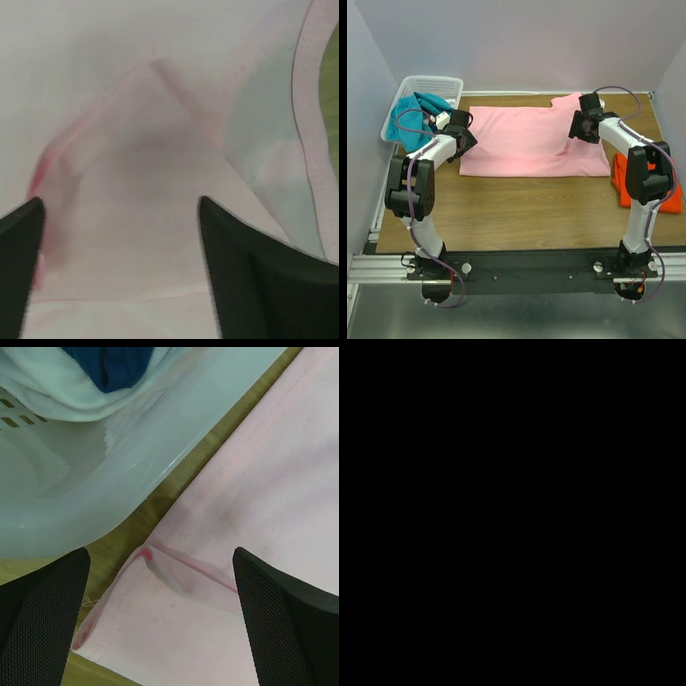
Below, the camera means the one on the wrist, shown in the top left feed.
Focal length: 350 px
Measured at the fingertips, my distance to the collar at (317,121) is 114 mm.
